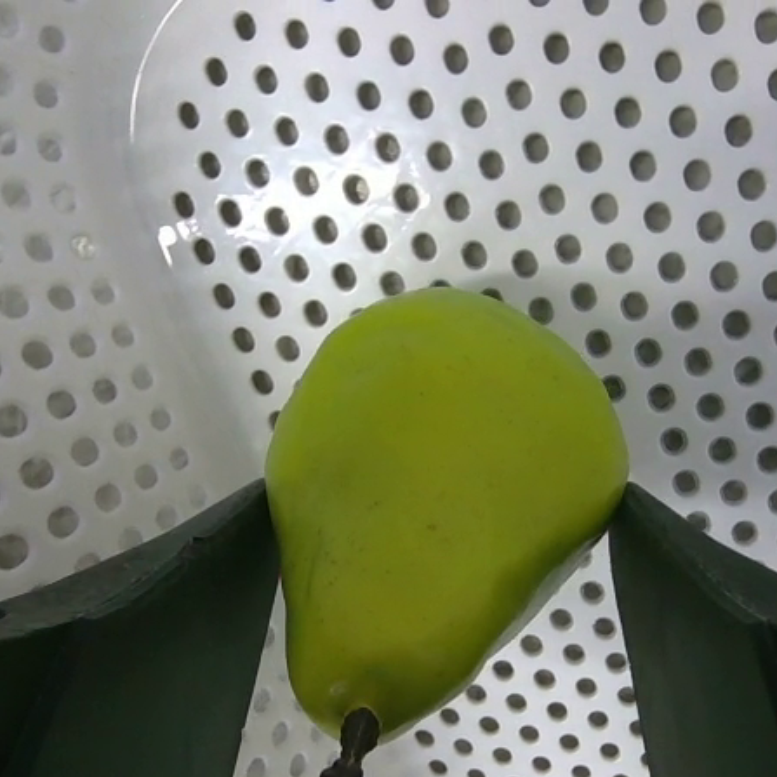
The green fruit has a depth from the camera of 11.5 cm.
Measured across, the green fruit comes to 7.2 cm.
